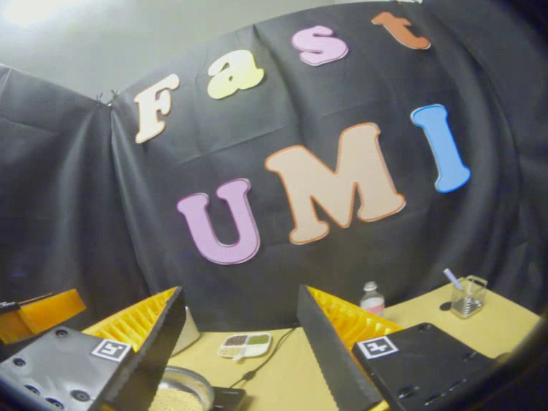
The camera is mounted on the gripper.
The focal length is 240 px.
**Question:** Distance of the surface at [131, 251] from the lens? No need to be exact. Use a full sentence.
**Answer:** In this image, the depth of the surface at [131, 251] is roughly 82cm.

**Question:** I'd like the distance from the camera to the surface at [289, 355]. No need to be exact. Tell me briefly.
**Answer:** The surface at [289, 355] lies at roughly 52cm from the camera.

**Question:** the surface at [145, 179] vs the surface at [99, 232], which is further away
Use a full sentence.
**Answer:** When the surface at [145, 179] and the surface at [99, 232] are compared by camera distance, the farther is the surface at [145, 179].

